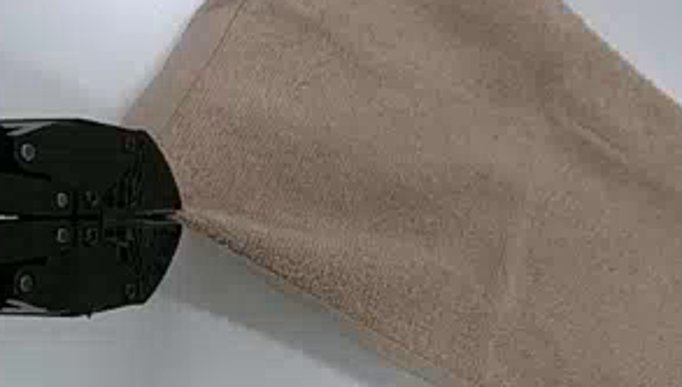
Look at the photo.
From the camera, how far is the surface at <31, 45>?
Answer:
~21.9 centimetres
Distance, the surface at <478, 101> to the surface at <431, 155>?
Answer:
~5.0 centimetres
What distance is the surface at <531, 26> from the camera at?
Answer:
~29.8 centimetres
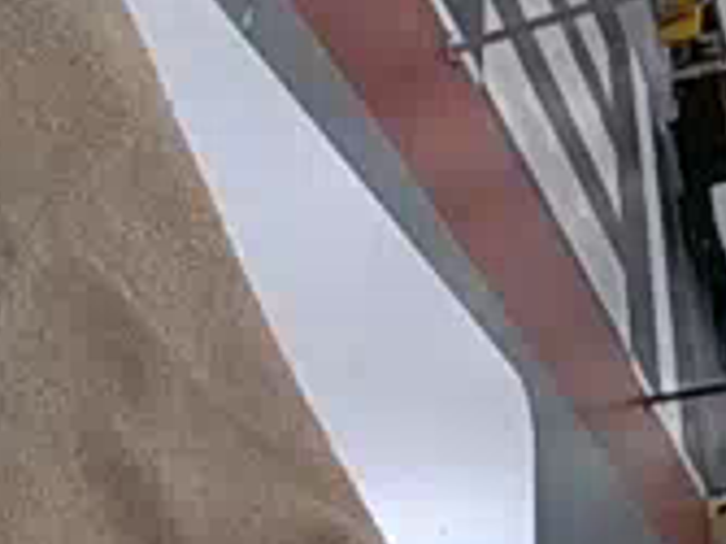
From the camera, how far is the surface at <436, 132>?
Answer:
~314.6 centimetres
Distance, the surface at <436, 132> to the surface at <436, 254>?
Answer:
~46.4 centimetres
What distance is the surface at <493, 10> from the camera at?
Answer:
~408.3 centimetres
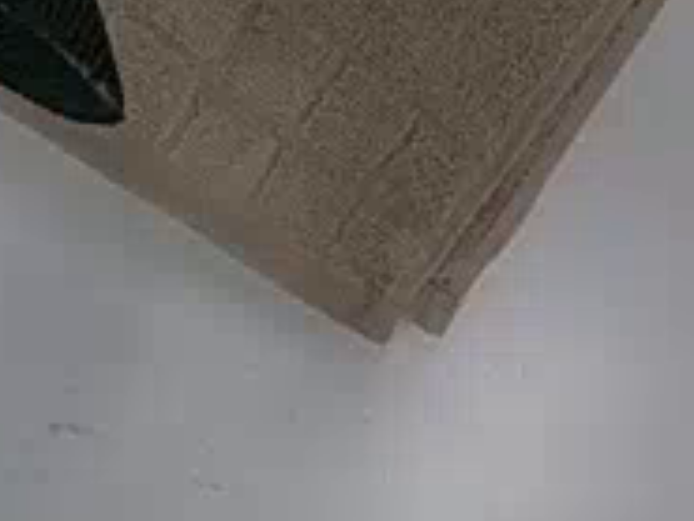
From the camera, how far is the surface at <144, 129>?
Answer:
~23.1 centimetres
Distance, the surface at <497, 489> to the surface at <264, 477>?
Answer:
~9.0 centimetres
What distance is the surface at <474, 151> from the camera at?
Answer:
~24.4 centimetres
